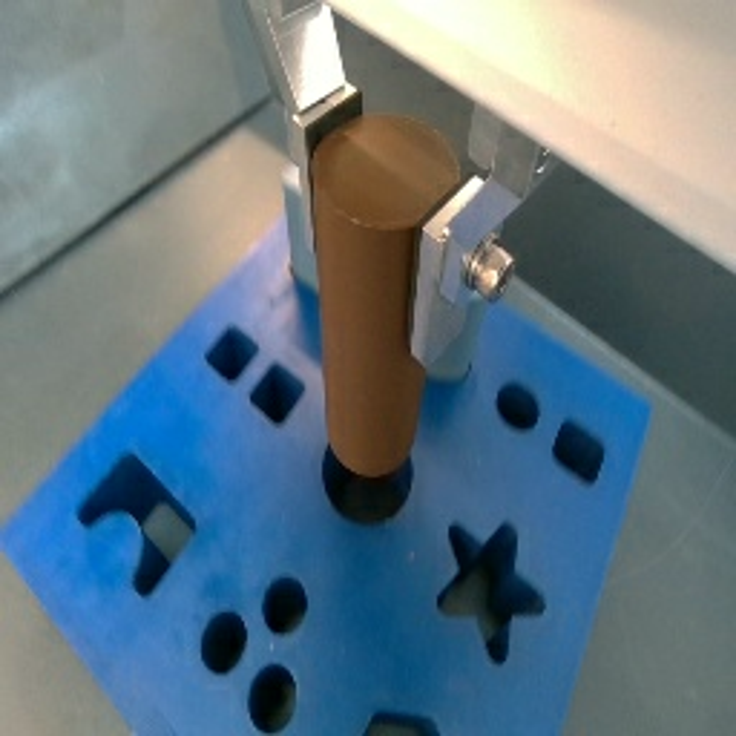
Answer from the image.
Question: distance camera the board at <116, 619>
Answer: 0.184m

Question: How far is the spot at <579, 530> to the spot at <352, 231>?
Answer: 0.160m

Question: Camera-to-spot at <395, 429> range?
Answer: 0.176m

